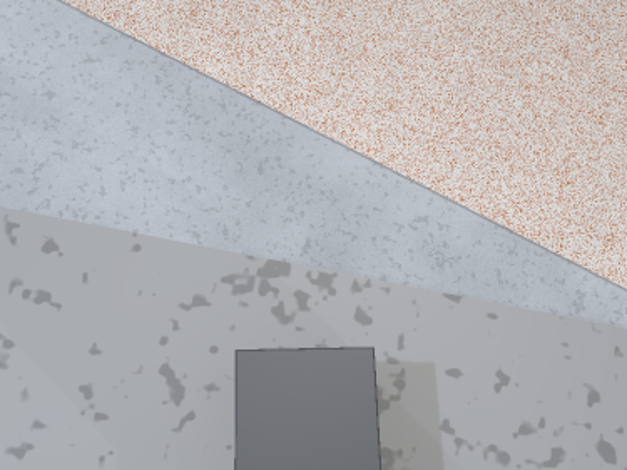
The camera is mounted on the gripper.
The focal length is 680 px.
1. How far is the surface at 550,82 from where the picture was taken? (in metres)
1.255 metres
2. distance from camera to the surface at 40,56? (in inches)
8.5 inches
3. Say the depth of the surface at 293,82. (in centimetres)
120.8 centimetres
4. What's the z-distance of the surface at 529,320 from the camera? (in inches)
7.8 inches
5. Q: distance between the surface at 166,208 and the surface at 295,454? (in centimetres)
8.3 centimetres
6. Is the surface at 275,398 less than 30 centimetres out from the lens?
Yes
